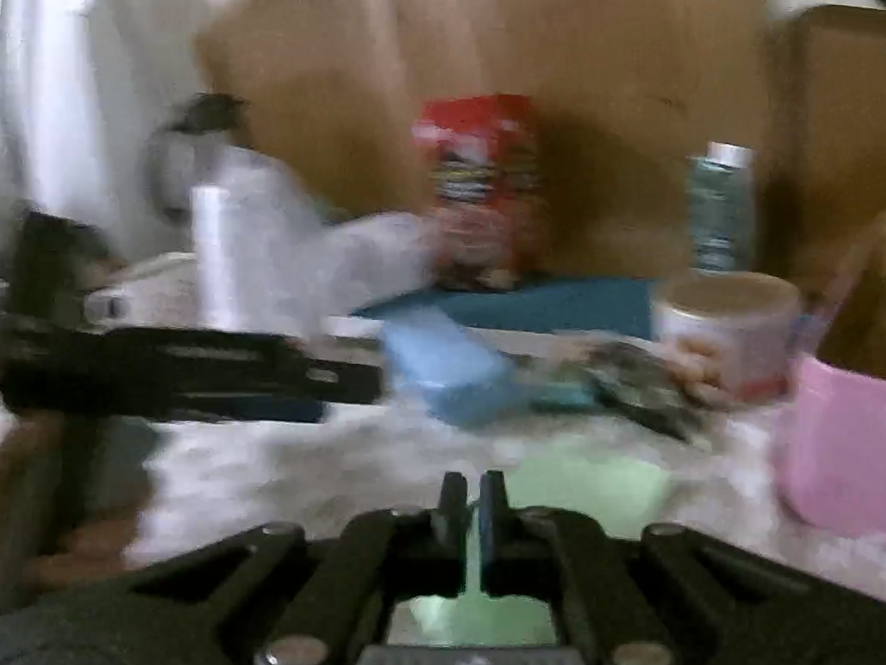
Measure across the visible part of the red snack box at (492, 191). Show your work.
Real size ≈ 10.6 cm
Edges: (435, 199), (539, 186)
Size in pixels = sqrt((539 - 435)^2 + (199 - 186)^2) = 105 px
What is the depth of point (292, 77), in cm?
71.5
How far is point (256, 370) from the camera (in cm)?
20.9
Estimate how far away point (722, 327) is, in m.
0.281
